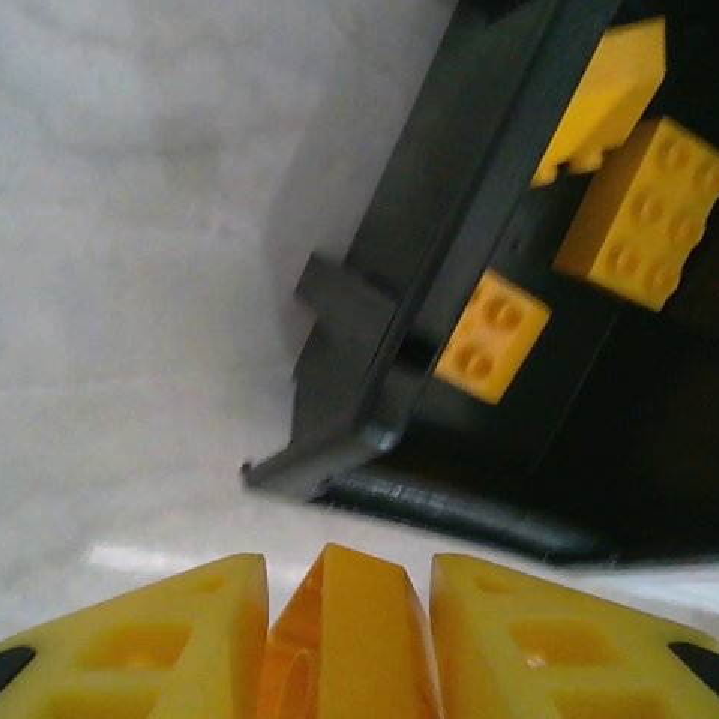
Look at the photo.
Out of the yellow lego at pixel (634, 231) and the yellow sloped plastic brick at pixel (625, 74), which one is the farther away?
yellow lego
